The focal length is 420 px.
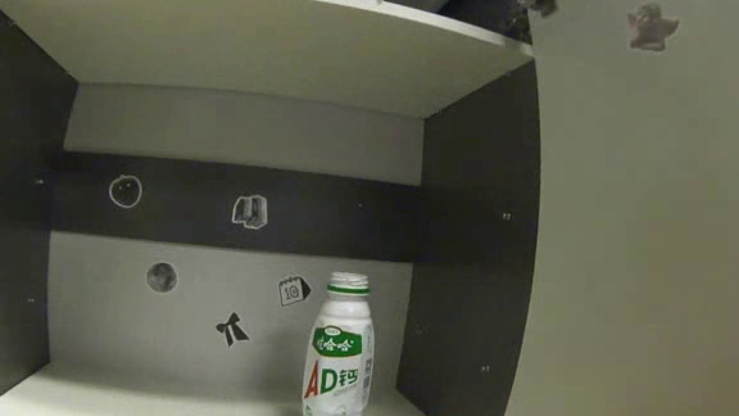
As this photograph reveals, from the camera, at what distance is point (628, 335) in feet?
0.69

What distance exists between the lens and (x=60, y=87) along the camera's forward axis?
0.38 meters

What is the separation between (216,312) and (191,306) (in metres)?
0.03

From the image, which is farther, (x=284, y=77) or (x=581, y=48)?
(x=284, y=77)

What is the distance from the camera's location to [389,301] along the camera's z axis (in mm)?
549

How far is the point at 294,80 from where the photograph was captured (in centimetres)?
46.9

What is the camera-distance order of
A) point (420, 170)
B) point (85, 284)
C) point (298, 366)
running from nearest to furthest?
1. point (85, 284)
2. point (298, 366)
3. point (420, 170)

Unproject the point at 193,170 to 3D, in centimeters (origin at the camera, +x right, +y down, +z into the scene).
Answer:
(-21.9, -5.7, 47.8)

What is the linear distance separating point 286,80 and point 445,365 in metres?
0.42

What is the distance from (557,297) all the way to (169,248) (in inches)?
16.92

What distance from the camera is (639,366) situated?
193 millimetres

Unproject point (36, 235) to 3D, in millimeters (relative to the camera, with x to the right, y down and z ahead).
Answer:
(-393, 29, 370)

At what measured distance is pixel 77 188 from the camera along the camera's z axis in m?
0.42

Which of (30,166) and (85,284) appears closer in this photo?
(30,166)

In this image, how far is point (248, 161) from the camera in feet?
1.65

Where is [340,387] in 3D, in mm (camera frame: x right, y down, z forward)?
(-22, 181, 335)

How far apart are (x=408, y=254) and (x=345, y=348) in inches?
9.71

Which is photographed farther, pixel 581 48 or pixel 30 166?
pixel 30 166

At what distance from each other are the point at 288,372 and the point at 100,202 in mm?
354

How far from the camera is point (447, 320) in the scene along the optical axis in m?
0.45

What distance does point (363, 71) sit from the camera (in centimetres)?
43.6

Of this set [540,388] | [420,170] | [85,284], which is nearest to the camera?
[540,388]

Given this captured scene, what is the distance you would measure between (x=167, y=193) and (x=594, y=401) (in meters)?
0.50
